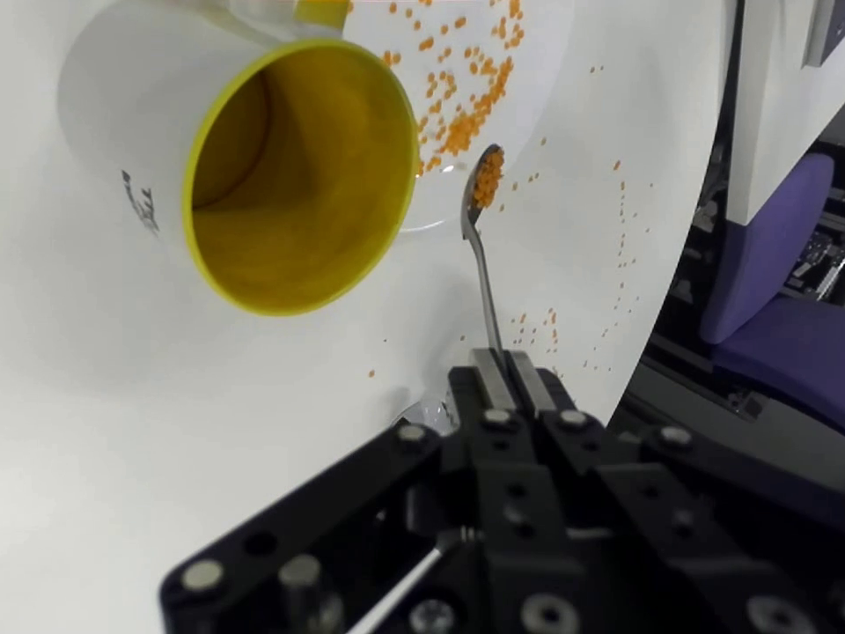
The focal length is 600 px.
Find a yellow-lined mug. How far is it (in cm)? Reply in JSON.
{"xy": [249, 167], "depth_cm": 25.1}
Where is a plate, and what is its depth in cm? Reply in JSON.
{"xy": [541, 70], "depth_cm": 35.1}
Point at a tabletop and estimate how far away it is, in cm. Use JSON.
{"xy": [2, 371], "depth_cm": 23.6}
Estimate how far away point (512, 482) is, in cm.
9.7
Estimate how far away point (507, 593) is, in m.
0.074
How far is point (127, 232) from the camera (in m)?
0.243
